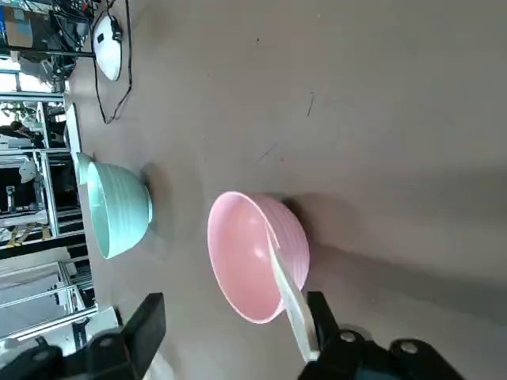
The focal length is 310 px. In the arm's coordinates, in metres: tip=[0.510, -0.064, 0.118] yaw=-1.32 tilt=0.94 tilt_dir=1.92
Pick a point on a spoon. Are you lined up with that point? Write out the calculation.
Spoon: at (289, 304)
Where the gripper would land if it went straight down: (294, 277)
Gap right in the image ≈ 0.006 m
Gap up in the image ≈ -0.011 m
Image right, in the arm's axes = (cos(yaw), sin(yaw)) = (cos(-1.32), sin(-1.32)) = (0.248, -0.969)
Image up, in the arm's axes = (-sin(yaw), cos(yaw)) = (0.969, 0.248)
Move = gap right × image right + gap up × image up = 0.006 × (0.248, -0.969) + (-0.011) × (0.969, 0.248) = (-0.009, -0.009) m
Goal = tip + move = (0.510, -0.064) + (-0.009, -0.009) = (0.501, -0.073) m
Length of the move = √((-0.009)² + (-0.009)²) = 0.013 m
Lined up (within 0.02 m)? 0.013 < 0.02, so yes
